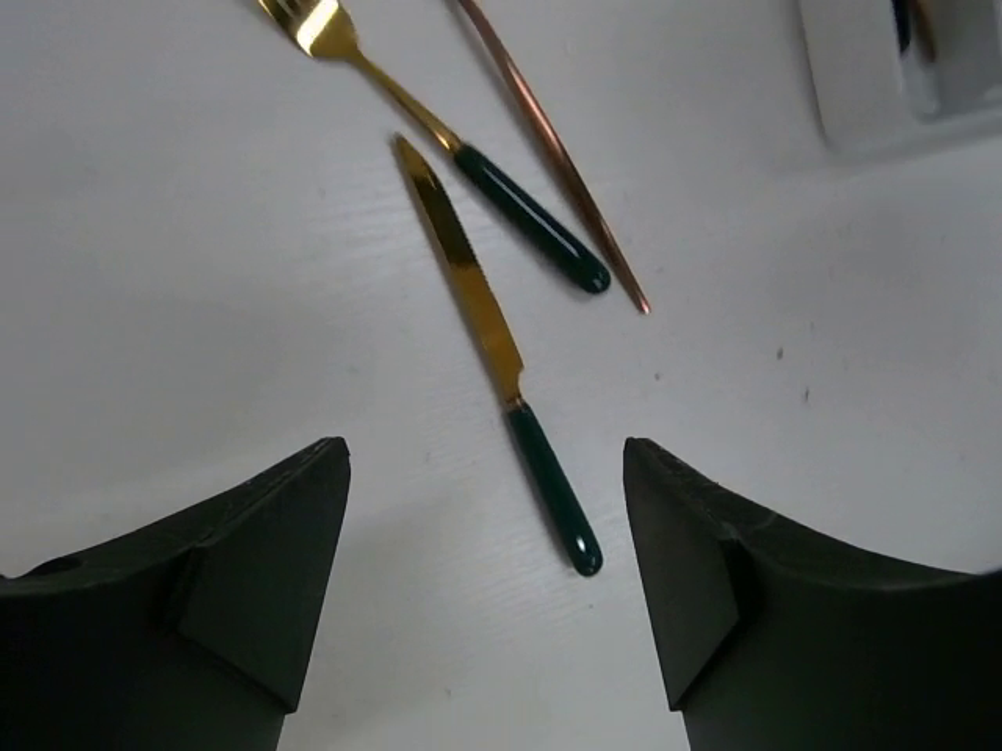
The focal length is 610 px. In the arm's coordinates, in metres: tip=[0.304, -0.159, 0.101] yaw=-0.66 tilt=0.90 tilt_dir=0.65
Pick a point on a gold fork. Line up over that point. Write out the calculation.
Gold fork: at (318, 24)
Spot straight below the gripper: (414, 417)
Gap right in the image ≈ -0.035 m
Gap up in the image ≈ 0.146 m
Image right, in the arm's axes = (cos(yaw), sin(yaw)) = (cos(-0.66), sin(-0.66)) = (0.790, -0.613)
Image up, in the arm's axes = (-sin(yaw), cos(yaw)) = (0.613, 0.790)
Move = gap right × image right + gap up × image up = -0.035 × (0.790, -0.613) + 0.146 × (0.613, 0.790) = (0.062, 0.137) m
New position = tip + move = (0.304, -0.159) + (0.062, 0.137) = (0.366, -0.022) m
Length of the move = √(0.062² + 0.137²) = 0.150 m
Already lined up (within 0.02 m)? 0.150 ≥ 0.02, so no
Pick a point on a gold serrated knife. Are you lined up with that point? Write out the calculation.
Gold serrated knife: at (467, 280)
Spot straight below the gripper: (414, 417)
Gap right in the image ≈ 0.022 m
Gap up in the image ≈ 0.054 m
Image right, in the arm's axes = (cos(yaw), sin(yaw)) = (cos(-0.66), sin(-0.66)) = (0.790, -0.613)
Image up, in the arm's axes = (-sin(yaw), cos(yaw)) = (0.613, 0.790)
Move = gap right × image right + gap up × image up = 0.022 × (0.790, -0.613) + 0.054 × (0.613, 0.790) = (0.050, 0.029) m
New position = tip + move = (0.304, -0.159) + (0.050, 0.029) = (0.354, -0.130) m
Length of the move = √(0.050² + 0.029²) = 0.058 m
Lined up (within 0.02 m)? 0.058 ≥ 0.02, so no
